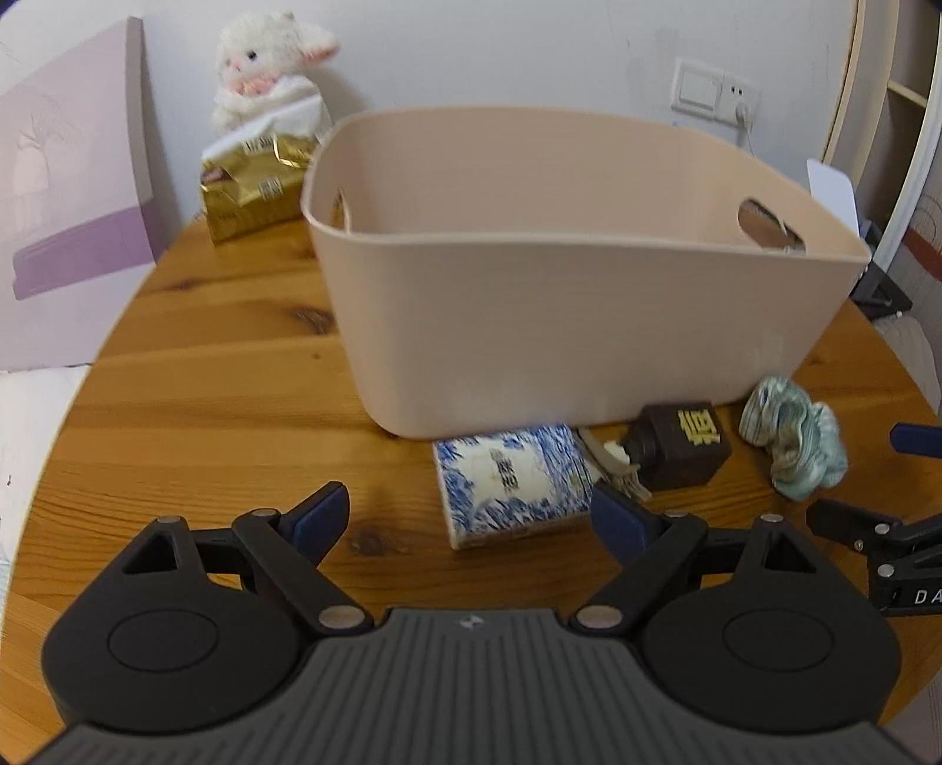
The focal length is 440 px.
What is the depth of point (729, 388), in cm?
21.1
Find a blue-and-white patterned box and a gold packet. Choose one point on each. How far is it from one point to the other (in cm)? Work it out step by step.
Blue-and-white patterned box: at (521, 482), depth ≈ 18.0 cm
Gold packet: at (250, 187), depth ≈ 34.3 cm
Gap in the image plane ≈ 31.9 cm
Depth gap = 34.3 - 18.0 = 16.3 cm
Distance = √(gap in the image plane² + depth gap²) = √(31.9² + 16.3²) = 35.8 cm
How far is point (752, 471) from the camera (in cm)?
20.9
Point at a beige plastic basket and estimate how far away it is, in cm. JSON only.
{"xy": [521, 266], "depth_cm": 13.0}
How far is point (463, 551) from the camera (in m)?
0.181
